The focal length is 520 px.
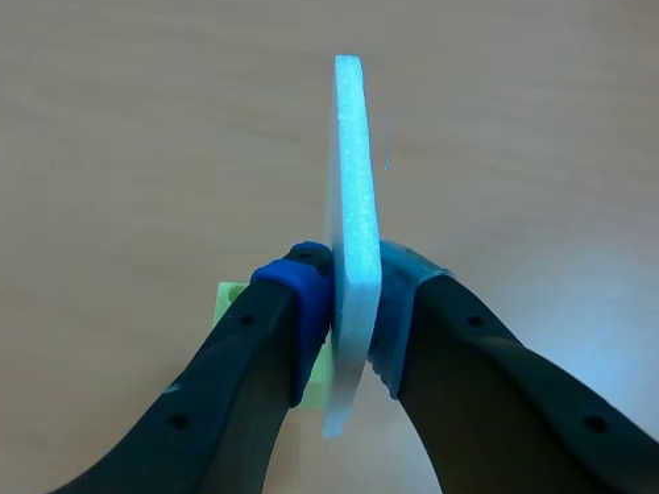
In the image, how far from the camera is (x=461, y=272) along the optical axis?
21.1cm

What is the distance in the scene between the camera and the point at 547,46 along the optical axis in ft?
1.013

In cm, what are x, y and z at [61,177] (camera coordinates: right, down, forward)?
(-11.5, -3.0, 21.5)

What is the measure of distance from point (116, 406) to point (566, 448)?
0.146 metres

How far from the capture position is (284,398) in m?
0.102

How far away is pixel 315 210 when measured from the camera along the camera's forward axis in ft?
0.725

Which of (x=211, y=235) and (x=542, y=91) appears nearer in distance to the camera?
(x=211, y=235)

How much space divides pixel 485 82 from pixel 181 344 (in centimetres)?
21.1

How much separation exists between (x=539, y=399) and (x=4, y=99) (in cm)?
26.4

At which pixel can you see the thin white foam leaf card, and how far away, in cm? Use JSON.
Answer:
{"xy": [351, 207], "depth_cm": 10.0}

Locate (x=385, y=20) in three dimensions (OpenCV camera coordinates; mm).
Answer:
(33, -134, 307)

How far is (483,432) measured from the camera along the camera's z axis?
8.1 cm

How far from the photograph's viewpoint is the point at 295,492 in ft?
0.520

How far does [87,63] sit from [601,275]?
0.261 metres

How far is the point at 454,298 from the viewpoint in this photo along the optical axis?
0.314 feet

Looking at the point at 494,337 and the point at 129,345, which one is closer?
the point at 494,337

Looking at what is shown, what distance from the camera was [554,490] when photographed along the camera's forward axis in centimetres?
6.5

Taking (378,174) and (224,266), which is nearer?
(224,266)
